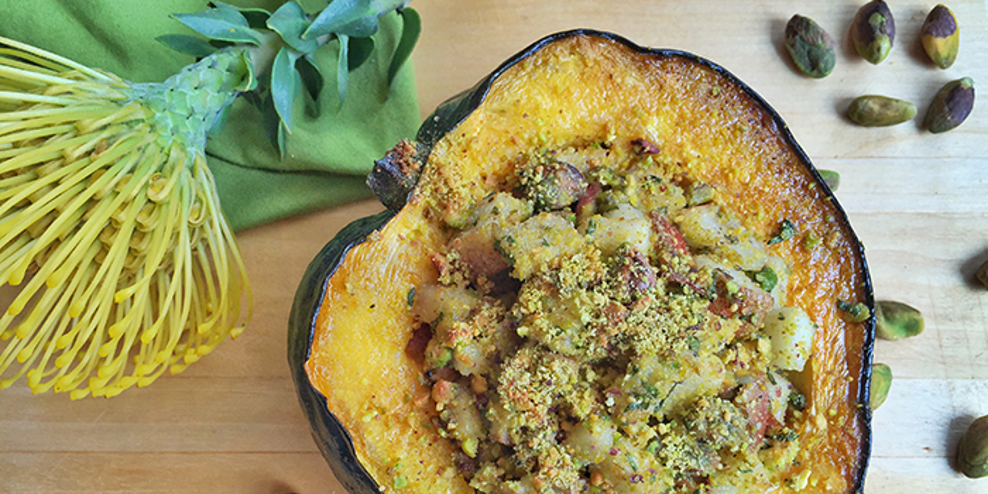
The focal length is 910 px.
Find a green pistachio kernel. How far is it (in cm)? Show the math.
Pixel: (880, 110)
Opposite edges: (847, 110), (915, 112)
Size in pixels = sqrt((915 - 847)^2 + (112 - 110)^2) = 68 px
True size: about 1.6 cm
Depth = focal length * true size / size in pixels = 910 * 1.6 / 68 = 21.4 cm
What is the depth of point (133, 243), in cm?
18.0
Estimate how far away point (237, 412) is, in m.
0.209
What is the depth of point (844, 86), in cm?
22.0
